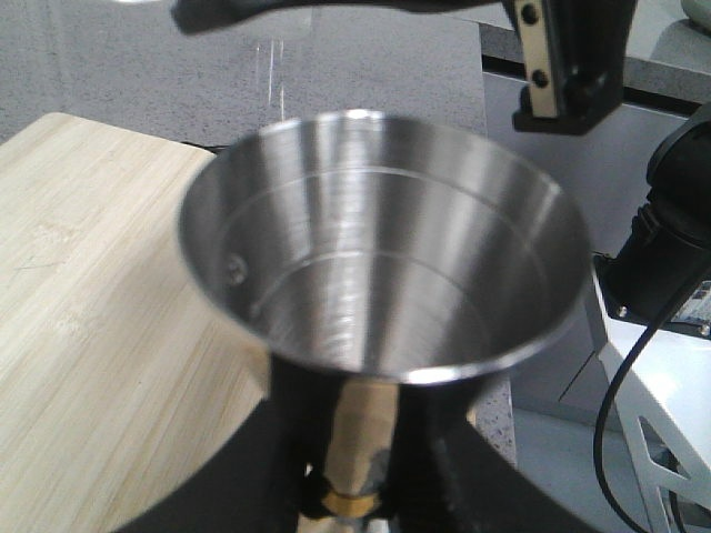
Query: Guess how far the spot at pixel <276, 251> is from the lens.
a. 22.0 cm
b. 40.7 cm
c. 75.2 cm
d. 11.9 cm
Result: d
Query: Given the spot at pixel <172, 310> and the spot at pixel <292, 448>, return the one closer to the camera.
a. the spot at pixel <292, 448>
b. the spot at pixel <172, 310>
Result: a
Query: Tell me how far it is between the spot at pixel <508, 308> and the spot at pixel <528, 110>.
a. 2.3 cm
b. 4.9 cm
Result: b
Query: Is the camera closer to the spot at pixel <132, 71> than to the spot at pixel <528, 110>?
a. Yes
b. No
Result: b
Query: Could you work out the distance between the spot at pixel <123, 362> and the spot at pixel <292, 448>?
a. 17.4 cm
b. 8.6 cm
Result: a
Query: How far does the spot at pixel <276, 251> sit from the spot at pixel <172, 310>?
a. 7.9 cm
b. 15.3 cm
Result: b
Query: The spot at pixel <508, 308> is how far from the camera?
a. 11.5 cm
b. 3.6 cm
c. 6.4 cm
d. 2.0 cm
Result: a
Query: Estimate how far from the lens the spot at pixel <123, 362> is.
a. 43.2 cm
b. 23.0 cm
c. 81.3 cm
Result: b
